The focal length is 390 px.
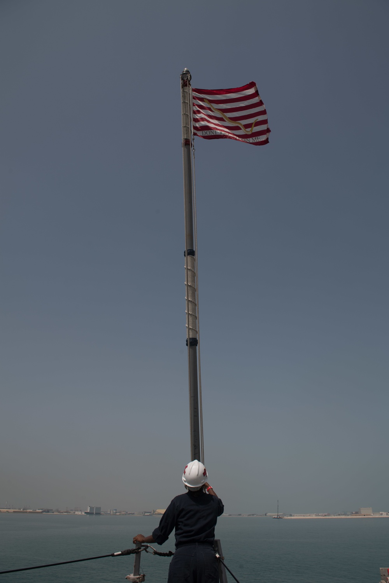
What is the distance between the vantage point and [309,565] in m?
55.0

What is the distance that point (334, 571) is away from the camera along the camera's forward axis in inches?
1987

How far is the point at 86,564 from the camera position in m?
54.1

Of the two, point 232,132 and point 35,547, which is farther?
point 35,547

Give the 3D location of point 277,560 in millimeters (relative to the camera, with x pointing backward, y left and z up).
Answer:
(-59969, -12794, -41634)

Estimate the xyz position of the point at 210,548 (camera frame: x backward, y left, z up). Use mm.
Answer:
(-4195, -175, -2782)

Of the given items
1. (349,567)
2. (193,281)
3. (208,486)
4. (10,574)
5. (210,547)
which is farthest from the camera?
(349,567)

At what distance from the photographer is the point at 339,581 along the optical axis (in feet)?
144

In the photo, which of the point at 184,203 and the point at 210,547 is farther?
the point at 184,203

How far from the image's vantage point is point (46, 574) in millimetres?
44938

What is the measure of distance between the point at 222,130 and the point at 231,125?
47cm

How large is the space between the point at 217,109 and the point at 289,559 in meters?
71.5

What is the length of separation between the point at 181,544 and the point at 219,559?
1.69 ft

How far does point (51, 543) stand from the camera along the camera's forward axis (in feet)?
256

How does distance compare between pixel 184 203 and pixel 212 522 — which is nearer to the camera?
pixel 212 522

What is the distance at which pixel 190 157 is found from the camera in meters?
7.80

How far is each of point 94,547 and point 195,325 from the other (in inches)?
3251

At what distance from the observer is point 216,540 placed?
15.8 ft

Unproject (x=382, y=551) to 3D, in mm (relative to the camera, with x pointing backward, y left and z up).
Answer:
(-75438, -36695, -50707)

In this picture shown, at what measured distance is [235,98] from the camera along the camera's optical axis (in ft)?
31.8

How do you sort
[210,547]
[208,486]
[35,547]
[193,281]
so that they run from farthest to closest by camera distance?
[35,547] > [193,281] > [208,486] > [210,547]

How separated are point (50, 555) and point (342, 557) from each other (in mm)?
47116

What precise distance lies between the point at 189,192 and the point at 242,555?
244 feet
